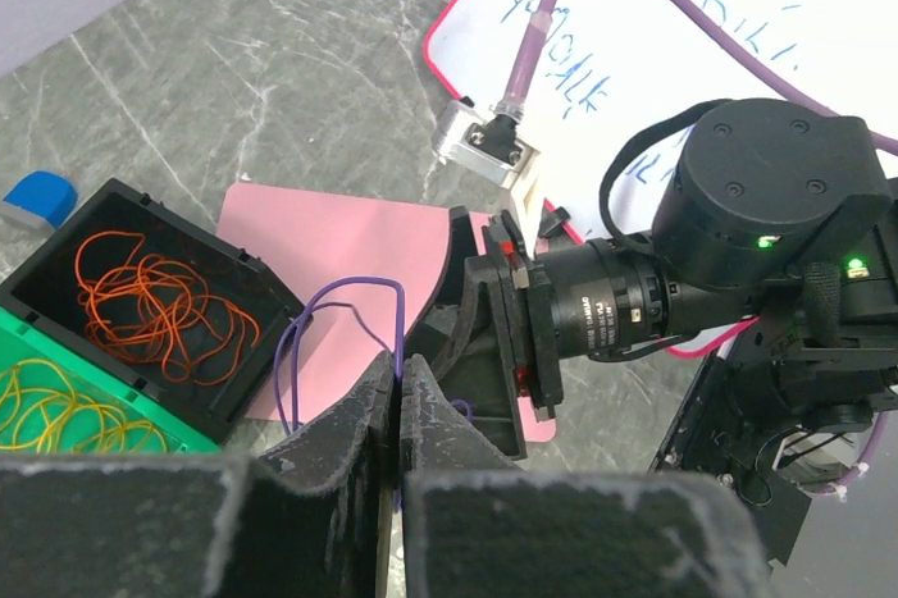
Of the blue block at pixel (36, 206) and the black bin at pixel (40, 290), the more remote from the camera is the blue block.
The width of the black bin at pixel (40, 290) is 0.117 m.
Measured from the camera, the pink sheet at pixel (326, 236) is 0.512 m away.
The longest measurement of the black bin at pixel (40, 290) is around 0.182 m.
